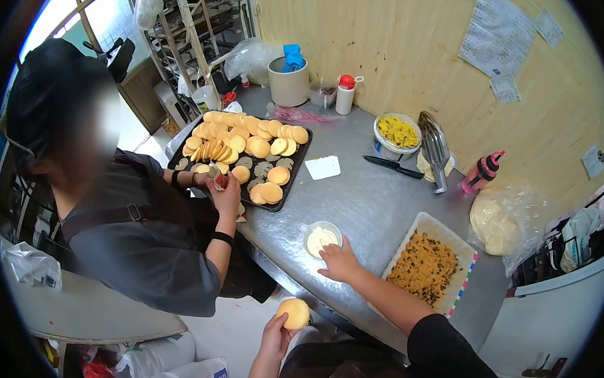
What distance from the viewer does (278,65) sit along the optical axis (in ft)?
2.913

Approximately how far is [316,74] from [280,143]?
1.465 feet

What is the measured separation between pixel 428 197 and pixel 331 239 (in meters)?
0.438

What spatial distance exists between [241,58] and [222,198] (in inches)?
29.30

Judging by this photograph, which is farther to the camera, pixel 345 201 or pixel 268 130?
pixel 268 130

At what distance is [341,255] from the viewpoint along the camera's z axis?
0.545 meters

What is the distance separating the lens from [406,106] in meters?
0.751

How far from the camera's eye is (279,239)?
0.695m

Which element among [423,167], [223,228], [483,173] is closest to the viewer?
[223,228]

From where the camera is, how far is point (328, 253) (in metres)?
0.573

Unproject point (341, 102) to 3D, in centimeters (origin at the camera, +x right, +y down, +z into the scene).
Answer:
(17.5, -38.2, 85.6)

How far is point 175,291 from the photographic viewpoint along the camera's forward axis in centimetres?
30.2

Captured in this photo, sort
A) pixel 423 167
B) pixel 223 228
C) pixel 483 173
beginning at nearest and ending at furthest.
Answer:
pixel 223 228
pixel 483 173
pixel 423 167

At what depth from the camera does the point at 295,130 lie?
843 mm

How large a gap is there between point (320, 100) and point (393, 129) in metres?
0.393

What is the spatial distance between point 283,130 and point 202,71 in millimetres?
561

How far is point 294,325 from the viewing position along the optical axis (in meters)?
0.409

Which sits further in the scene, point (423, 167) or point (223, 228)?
point (423, 167)

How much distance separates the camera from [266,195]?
2.346ft

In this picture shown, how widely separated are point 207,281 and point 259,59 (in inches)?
36.81

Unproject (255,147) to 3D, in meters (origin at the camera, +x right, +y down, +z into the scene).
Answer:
(-0.188, -0.169, 0.821)

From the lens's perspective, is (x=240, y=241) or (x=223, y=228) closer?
(x=223, y=228)

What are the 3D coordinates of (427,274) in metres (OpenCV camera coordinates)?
(0.412, 0.287, 0.560)
